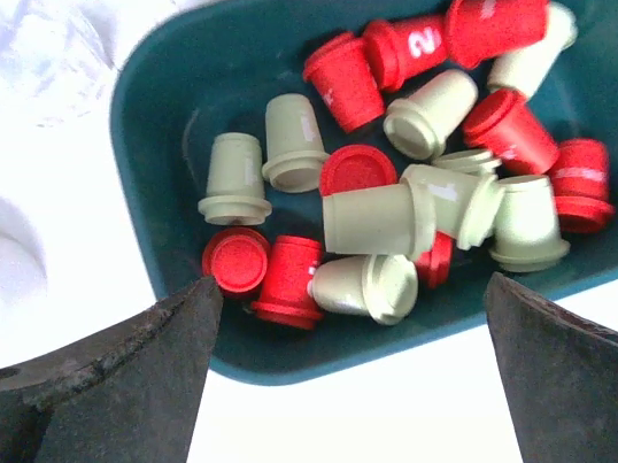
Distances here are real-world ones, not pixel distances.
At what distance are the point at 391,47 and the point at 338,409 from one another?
0.634 ft

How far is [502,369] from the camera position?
0.126 m

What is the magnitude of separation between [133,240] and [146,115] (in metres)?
0.076

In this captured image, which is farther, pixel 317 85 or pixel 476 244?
pixel 317 85

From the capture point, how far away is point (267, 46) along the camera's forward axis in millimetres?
224

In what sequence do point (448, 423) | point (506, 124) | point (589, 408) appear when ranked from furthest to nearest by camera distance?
point (448, 423) → point (506, 124) → point (589, 408)

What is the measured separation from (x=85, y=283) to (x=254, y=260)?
0.353ft

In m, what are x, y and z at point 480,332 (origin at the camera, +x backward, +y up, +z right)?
(-0.248, -0.056, 0.096)

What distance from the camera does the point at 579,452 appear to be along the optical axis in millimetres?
88

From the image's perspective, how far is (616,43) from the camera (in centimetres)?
21.4

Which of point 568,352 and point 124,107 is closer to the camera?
point 568,352

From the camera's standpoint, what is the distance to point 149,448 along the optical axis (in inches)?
3.68

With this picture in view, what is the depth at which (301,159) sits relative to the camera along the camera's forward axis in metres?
0.220

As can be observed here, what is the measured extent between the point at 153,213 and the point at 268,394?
118mm

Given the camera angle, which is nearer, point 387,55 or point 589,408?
point 589,408

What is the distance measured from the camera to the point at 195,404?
4.75 inches

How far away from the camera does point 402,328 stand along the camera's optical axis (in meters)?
0.200

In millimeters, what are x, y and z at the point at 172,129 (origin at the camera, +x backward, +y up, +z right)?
(-235, 53, -71)

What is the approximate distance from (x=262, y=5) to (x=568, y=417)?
18.5 cm

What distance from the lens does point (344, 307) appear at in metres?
0.208

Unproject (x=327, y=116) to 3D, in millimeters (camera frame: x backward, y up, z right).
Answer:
(-250, 64, 11)

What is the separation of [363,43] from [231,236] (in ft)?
0.390

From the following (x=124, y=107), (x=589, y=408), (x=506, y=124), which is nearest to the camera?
(x=589, y=408)
